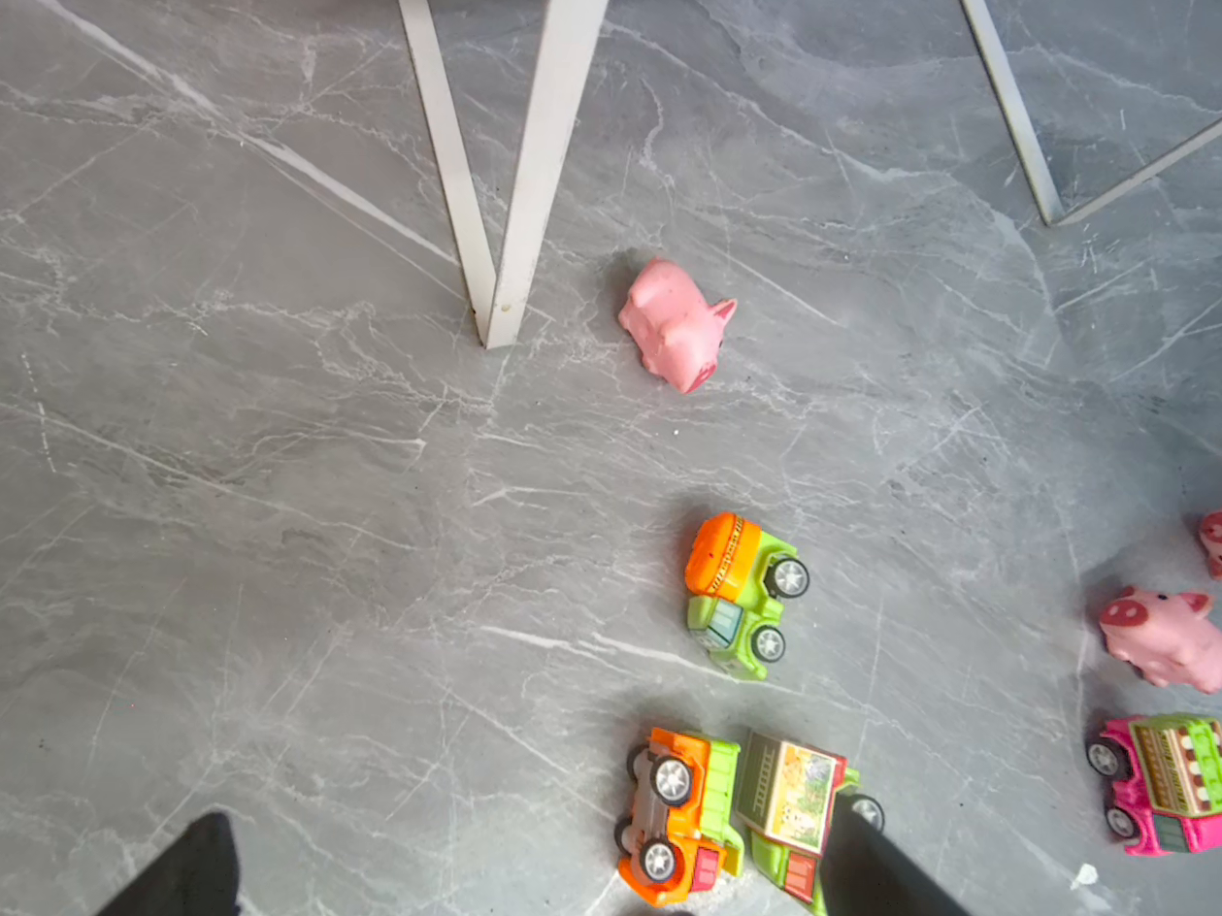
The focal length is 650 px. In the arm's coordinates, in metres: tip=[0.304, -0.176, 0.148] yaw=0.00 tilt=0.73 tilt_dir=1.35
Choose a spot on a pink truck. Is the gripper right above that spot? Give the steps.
Pink truck: pixel (1161, 758)
Going straight down, the gripper lands at: (462, 734)
Offset right in the picture ≈ 0.255 m
Offset up in the picture ≈ -0.010 m
Picture right, in the arm's axes = (cos(yaw), sin(yaw)) = (cos(0.00), sin(0.00)) = (1.000, 0.000)
Picture up, in the arm's axes = (-sin(yaw), cos(yaw)) = (0.000, 1.000)
Move = offset right · picture right + offset up · picture up = 0.255 · (1.000, 0.000) + (-0.010) · (0.000, 1.000) = (0.255, -0.010) m
New position = tip + move = (0.304, -0.176) + (0.255, -0.010) = (0.559, -0.186) m
Distance to move = √(0.255² + (-0.010)²) = 0.255 m
Lined up (within 0.02 m)? 0.255 ≥ 0.02, so no
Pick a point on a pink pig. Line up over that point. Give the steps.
Pink pig: pixel (669, 321)
Going straight down, the gripper lands at: (462, 734)
Offset right in the picture ≈ 0.068 m
Offset up in the picture ≈ 0.134 m
Picture right, in the arm's axes = (cos(yaw), sin(yaw)) = (cos(0.00), sin(0.00)) = (1.000, 0.000)
Picture up, in the arm's axes = (-sin(yaw), cos(yaw)) = (0.000, 1.000)
Move = offset right · picture right + offset up · picture up = 0.068 · (1.000, 0.000) + 0.134 · (0.000, 1.000) = (0.068, 0.134) m
New position = tip + move = (0.304, -0.176) + (0.068, 0.134) = (0.372, -0.042) m
Distance to move = √(0.068² + 0.134²) = 0.150 m
Lined up before moving (within 0.02 m)? 0.150 ≥ 0.02, so no
